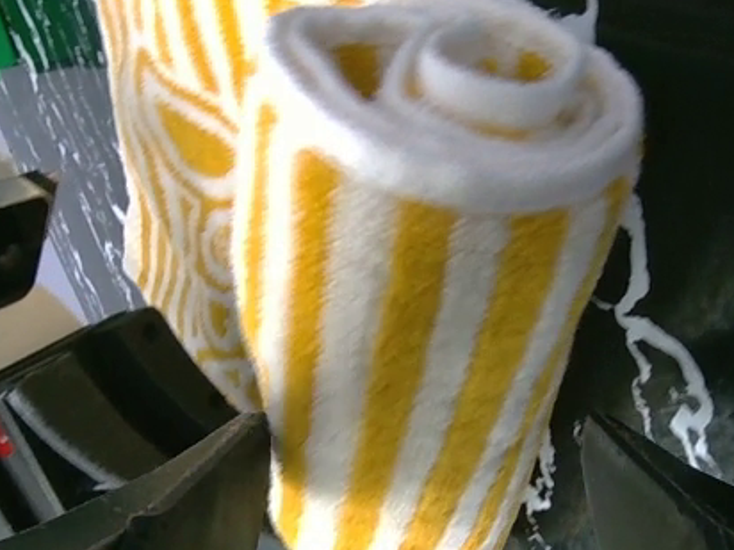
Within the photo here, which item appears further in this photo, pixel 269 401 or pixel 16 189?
pixel 16 189

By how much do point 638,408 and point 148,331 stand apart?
16.0cm

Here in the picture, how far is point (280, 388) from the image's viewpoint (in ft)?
0.441

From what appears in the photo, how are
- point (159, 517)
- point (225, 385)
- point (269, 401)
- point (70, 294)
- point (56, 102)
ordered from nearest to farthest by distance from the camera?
point (159, 517)
point (269, 401)
point (225, 385)
point (56, 102)
point (70, 294)

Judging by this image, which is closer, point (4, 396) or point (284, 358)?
point (284, 358)

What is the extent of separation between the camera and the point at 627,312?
0.147 meters

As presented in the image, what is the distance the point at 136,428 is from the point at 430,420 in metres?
0.133

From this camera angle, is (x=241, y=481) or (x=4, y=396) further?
(x=4, y=396)

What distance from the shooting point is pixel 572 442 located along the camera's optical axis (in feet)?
0.581

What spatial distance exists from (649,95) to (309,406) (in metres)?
0.085

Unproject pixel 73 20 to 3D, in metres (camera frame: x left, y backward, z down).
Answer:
(0.153, -0.394, -0.133)

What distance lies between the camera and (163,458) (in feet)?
0.701

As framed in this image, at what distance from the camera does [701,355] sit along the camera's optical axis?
13.4 cm

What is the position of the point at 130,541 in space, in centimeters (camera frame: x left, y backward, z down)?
(2.8, -8.2, 3.1)

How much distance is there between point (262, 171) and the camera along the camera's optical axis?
0.364 feet

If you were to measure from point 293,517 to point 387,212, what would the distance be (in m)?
0.092

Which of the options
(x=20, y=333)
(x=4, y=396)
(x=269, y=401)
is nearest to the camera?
(x=269, y=401)

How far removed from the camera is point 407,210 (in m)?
0.098

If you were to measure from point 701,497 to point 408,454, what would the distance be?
0.060 m

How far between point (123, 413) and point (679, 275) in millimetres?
176

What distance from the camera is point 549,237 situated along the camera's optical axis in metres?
0.099

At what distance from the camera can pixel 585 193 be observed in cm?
9.5

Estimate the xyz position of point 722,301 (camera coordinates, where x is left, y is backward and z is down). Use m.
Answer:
(-0.067, -0.126, 0.005)
